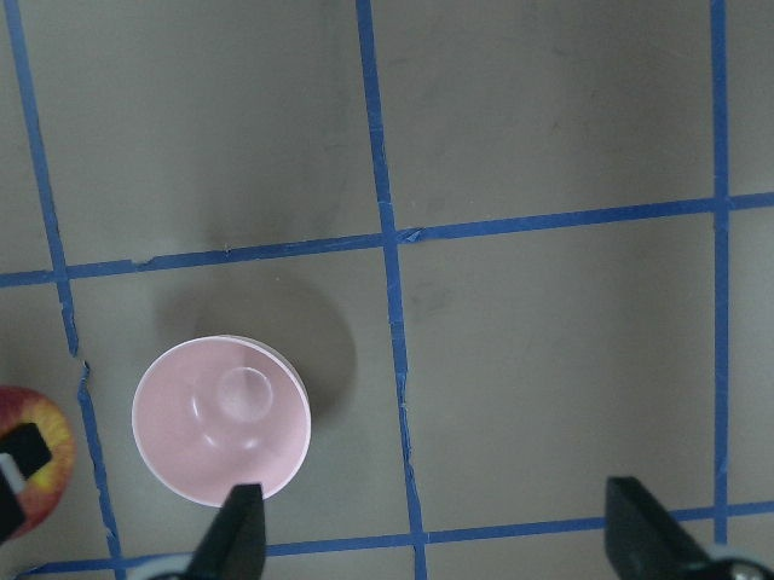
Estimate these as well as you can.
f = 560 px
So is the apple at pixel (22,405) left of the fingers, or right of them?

left

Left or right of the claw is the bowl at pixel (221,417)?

Should be left.

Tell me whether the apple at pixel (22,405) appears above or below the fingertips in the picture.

The apple at pixel (22,405) appears above the fingertips in the picture.

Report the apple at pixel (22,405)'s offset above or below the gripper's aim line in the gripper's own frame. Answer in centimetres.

You'd move 2.4 centimetres down.

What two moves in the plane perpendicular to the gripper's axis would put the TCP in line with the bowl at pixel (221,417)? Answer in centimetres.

Go 14.2 centimetres left and 6.6 centimetres down.

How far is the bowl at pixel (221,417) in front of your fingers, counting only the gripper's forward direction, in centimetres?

26.2 centimetres ahead.

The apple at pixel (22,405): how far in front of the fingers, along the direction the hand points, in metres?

Looks like 0.155 metres.

